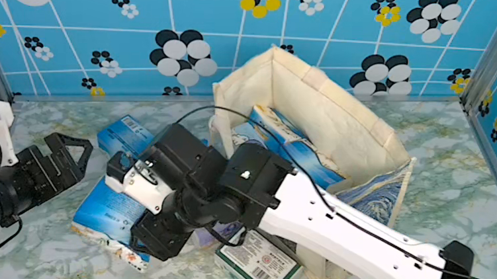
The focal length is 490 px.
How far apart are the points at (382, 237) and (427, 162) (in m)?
0.696
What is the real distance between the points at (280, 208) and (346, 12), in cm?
72.9
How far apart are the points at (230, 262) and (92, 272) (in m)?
0.272
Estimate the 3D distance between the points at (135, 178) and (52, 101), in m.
0.685
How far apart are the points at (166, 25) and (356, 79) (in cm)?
49.6
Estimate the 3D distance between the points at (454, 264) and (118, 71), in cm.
91.3
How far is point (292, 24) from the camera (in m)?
1.111
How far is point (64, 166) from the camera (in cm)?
57.8
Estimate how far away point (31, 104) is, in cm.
123.1
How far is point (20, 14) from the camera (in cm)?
107.7
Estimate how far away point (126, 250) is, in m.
0.710
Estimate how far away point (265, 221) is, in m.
0.512
